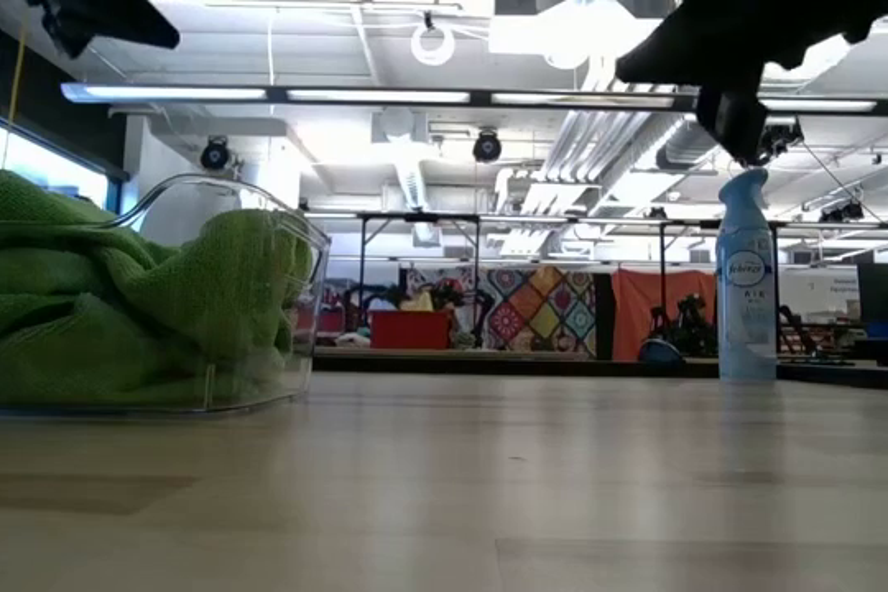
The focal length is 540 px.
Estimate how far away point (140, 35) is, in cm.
38.8
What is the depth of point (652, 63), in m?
0.31
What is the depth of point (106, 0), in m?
0.36
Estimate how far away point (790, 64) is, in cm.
32.1
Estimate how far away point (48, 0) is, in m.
0.39
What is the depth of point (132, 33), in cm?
38.8
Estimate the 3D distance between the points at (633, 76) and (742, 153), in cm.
11.0
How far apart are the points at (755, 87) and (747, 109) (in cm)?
2.7
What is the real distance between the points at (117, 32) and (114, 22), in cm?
1.5
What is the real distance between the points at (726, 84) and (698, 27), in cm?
4.0
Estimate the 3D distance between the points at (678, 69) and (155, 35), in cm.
35.9
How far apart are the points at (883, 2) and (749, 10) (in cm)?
9.1
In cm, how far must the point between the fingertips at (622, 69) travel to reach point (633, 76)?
0.8
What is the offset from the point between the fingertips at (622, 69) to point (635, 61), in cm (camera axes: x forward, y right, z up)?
-0.7, 0.5, 0.2
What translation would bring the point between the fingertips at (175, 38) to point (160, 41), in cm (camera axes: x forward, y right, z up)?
-0.2, -1.0, -0.3
